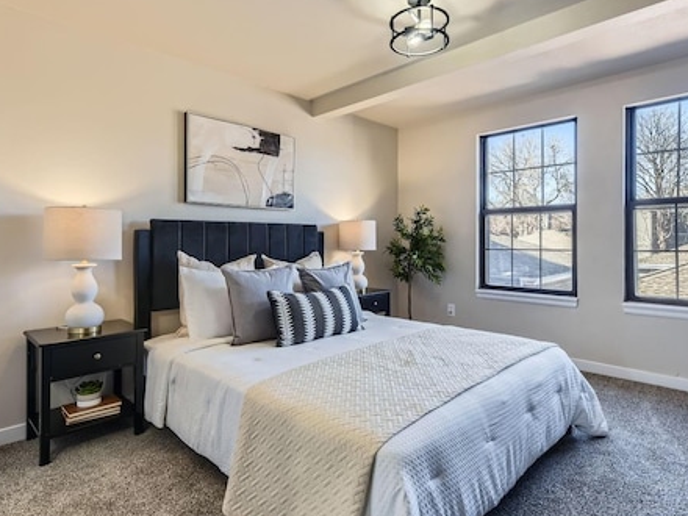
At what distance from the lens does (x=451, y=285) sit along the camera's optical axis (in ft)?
14.5

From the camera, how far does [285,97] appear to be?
144 inches

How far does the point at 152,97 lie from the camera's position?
9.55ft

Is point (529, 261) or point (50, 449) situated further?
point (529, 261)

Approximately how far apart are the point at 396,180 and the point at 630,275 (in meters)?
2.46

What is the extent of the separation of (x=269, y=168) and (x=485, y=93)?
200 cm

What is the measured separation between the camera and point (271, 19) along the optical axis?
2.47 meters

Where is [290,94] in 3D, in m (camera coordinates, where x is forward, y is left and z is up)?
(3.69, 0.47, 1.44)

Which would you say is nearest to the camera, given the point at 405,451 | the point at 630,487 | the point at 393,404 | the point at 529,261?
the point at 405,451

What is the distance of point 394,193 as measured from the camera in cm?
477

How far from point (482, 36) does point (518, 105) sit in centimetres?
143

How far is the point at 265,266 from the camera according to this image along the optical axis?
329 centimetres

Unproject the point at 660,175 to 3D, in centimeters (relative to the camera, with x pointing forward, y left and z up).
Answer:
(319, -245, 64)

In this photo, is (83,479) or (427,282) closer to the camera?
(83,479)

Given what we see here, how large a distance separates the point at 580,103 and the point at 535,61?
29.4 inches

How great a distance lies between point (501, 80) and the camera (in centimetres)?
337

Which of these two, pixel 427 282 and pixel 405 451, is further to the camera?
pixel 427 282

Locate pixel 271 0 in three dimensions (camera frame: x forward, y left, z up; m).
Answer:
(2.28, 0.39, 1.41)

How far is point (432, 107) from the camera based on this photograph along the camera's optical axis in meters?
4.04

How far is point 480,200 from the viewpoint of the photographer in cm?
423

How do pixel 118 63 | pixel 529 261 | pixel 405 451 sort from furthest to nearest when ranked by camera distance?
pixel 529 261 > pixel 118 63 > pixel 405 451

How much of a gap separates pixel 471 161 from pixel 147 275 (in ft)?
10.2

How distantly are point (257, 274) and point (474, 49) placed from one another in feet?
6.57
